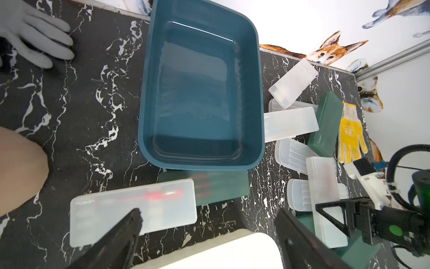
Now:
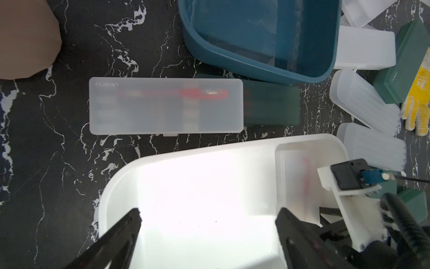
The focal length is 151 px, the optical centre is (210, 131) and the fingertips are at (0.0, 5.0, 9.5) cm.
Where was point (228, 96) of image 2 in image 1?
[183, 193]
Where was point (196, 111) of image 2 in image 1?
[159, 210]
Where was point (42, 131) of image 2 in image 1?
[27, 249]
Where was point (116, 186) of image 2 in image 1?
out of view
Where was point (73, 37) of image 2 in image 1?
[58, 163]
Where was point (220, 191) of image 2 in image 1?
out of view
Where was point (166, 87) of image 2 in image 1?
[134, 194]
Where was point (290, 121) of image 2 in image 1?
[241, 194]
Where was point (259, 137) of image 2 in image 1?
[220, 208]
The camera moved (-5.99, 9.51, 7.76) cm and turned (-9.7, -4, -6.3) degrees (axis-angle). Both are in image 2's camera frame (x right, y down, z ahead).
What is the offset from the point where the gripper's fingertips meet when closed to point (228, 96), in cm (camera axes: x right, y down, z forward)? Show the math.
Match in image 1: (183, 193)
Lens distortion: small, but non-square pixels can throw off triangulation
Depth by eye ~ 19.9 cm
Right of the camera ~ 2.4 cm
Down from the camera ~ -4.3 cm
From the fingertips = (right, down, depth) - fingertips = (2.4, -4.3, 19.9) - (0.0, 5.0, 9.5) = (2.4, -9.3, 10.4) cm
Between the fingers? no
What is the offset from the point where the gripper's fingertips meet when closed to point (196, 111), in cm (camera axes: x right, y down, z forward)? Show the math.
Match in image 1: (159, 210)
Lens distortion: small, but non-square pixels can throw off triangulation
Depth by eye ~ 19.8 cm
Right of the camera ~ -1.8 cm
Down from the camera ~ -2.4 cm
From the fingertips = (right, down, depth) - fingertips = (-1.8, -2.4, 19.8) - (0.0, 5.0, 9.5) = (-1.8, -7.4, 10.3) cm
Between the fingers? no
